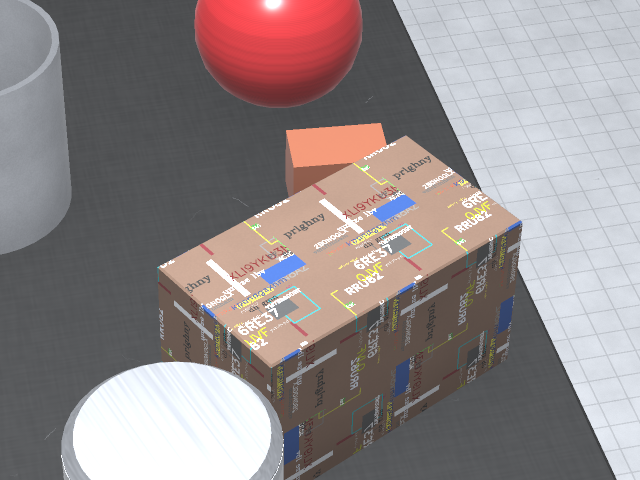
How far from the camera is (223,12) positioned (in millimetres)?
943

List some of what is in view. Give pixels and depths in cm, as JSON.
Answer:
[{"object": "box", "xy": [351, 301], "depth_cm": 77.4}]

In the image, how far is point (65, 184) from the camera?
91.8 cm

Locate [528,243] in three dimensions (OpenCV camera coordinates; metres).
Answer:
(0.213, 0.004, 2.093)

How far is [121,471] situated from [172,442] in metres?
0.02

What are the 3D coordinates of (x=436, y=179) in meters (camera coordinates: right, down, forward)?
(0.047, -0.024, 0.828)

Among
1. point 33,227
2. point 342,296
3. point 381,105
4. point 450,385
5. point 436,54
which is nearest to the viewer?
point 342,296

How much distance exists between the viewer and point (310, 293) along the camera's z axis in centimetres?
77.7

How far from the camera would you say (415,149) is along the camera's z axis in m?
0.84

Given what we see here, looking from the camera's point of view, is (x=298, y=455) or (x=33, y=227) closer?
(x=298, y=455)

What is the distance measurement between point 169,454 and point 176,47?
38.6 centimetres

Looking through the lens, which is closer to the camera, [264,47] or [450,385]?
[450,385]

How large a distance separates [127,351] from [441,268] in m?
0.15

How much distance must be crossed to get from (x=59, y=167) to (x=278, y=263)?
0.16 m

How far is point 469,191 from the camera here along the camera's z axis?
2.698 feet

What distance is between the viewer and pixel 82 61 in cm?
101.1

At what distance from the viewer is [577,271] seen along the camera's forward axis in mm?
2063

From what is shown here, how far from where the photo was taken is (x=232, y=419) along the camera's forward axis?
686 mm
